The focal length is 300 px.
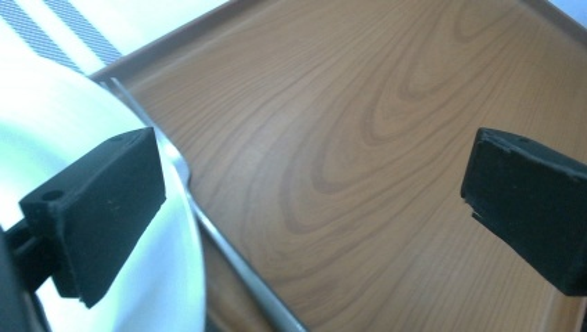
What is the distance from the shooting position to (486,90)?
22.4 cm

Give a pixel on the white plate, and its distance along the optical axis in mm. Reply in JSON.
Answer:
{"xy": [68, 125], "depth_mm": 121}

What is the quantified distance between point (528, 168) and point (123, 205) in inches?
3.70

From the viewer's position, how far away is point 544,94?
240 millimetres

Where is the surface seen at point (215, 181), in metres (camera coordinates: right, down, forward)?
(-0.039, 0.008, 0.151)

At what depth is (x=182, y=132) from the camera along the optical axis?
0.157 m

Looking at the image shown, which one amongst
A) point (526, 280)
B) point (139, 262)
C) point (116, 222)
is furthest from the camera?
point (526, 280)

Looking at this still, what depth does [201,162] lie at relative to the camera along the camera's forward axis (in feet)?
0.501

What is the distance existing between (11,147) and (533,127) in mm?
309

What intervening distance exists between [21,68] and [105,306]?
4.01 inches

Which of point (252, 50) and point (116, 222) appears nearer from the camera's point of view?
point (116, 222)

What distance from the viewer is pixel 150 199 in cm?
8.1

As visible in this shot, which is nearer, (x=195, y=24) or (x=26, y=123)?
(x=26, y=123)

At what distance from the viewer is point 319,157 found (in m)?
0.169

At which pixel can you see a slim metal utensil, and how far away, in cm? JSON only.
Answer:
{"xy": [208, 228], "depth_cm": 14.0}

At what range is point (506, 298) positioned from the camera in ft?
0.535

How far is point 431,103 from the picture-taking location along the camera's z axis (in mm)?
205

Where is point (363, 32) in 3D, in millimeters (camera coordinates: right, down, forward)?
(50, -97, 216)

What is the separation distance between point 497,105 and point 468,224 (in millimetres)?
103
